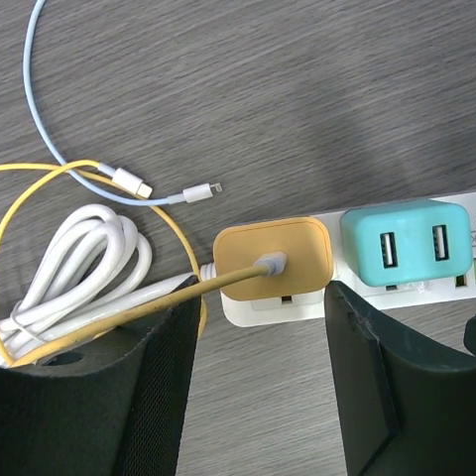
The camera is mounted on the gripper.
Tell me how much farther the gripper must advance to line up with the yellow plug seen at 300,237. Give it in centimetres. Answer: The yellow plug seen at 300,237: 0.8 centimetres.
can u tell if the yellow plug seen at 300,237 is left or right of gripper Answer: Right, I think.
